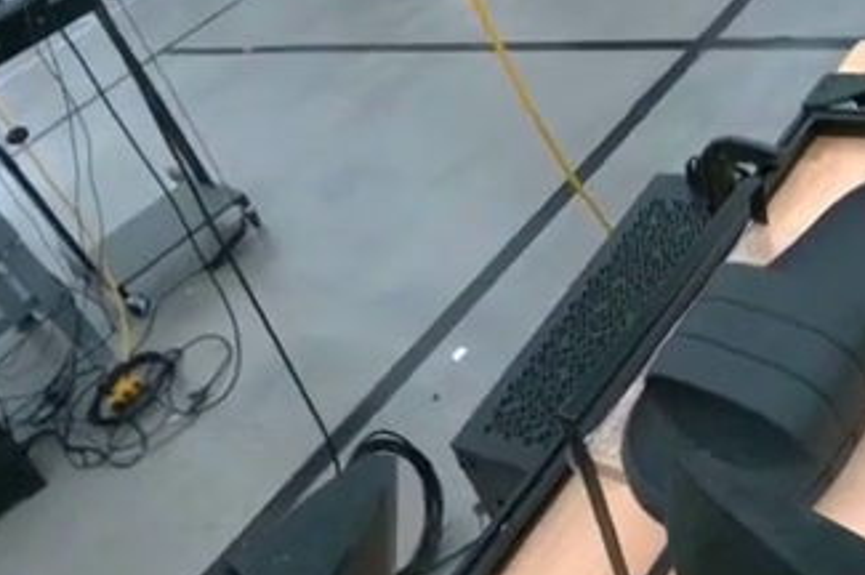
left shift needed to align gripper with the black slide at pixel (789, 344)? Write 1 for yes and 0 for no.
0
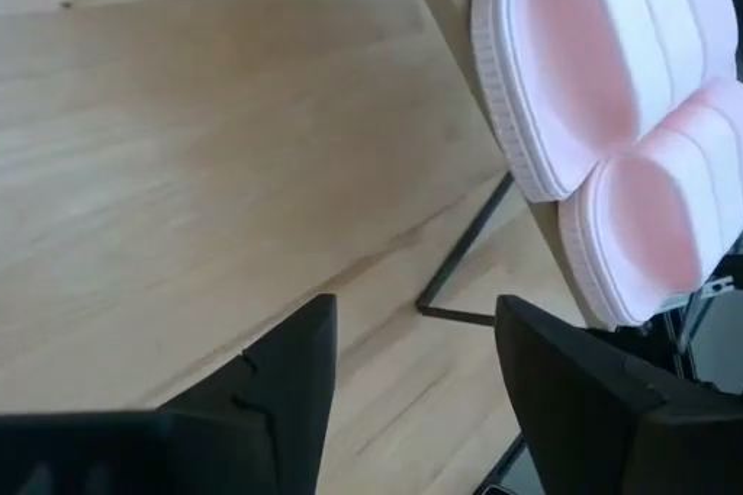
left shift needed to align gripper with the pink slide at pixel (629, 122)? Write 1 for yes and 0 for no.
0
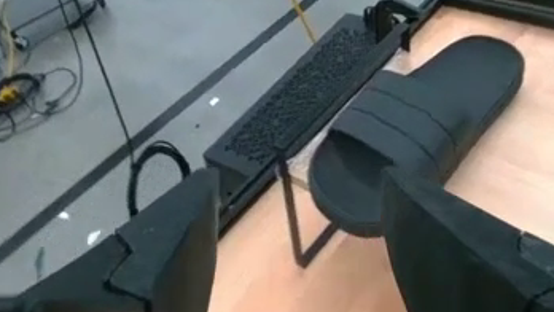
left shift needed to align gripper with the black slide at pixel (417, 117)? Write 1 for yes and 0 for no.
0
